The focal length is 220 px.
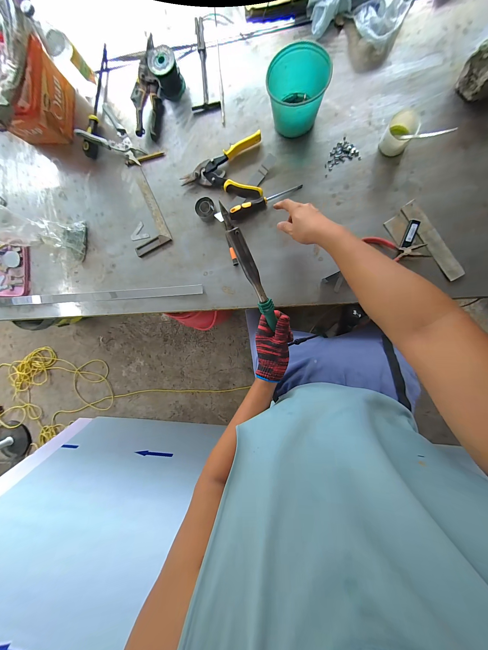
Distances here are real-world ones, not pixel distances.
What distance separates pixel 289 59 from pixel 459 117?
16.46 inches

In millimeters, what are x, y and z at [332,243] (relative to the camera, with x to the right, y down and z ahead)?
(162, -149, 402)

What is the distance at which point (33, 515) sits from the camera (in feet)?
2.980

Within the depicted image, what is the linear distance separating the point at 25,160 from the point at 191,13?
639 mm

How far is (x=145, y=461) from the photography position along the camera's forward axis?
116.2cm

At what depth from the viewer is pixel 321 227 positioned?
412 mm

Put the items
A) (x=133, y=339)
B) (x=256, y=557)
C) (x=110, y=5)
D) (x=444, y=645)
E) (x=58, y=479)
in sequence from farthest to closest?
(x=133, y=339) → (x=58, y=479) → (x=110, y=5) → (x=256, y=557) → (x=444, y=645)

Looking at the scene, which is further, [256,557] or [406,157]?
[406,157]

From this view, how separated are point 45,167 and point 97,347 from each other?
3.694 ft

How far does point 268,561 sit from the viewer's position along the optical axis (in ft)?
0.624

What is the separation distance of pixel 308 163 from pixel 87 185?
65.1cm

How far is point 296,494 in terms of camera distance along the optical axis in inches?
9.35

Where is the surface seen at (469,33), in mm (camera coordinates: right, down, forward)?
(513, -665, 502)

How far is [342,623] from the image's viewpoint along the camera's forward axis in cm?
14.7

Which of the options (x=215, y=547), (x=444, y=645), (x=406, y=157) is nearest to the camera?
(x=444, y=645)

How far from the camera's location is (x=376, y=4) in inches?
20.24

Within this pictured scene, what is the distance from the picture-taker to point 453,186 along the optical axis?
20.73 inches

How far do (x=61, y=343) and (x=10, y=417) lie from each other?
0.757m

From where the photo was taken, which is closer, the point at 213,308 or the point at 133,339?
the point at 213,308

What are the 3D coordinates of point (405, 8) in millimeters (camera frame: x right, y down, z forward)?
(374, -732, 509)

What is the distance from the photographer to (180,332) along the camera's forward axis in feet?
4.714

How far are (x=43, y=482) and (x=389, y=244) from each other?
65.34 inches

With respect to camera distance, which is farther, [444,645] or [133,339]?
[133,339]
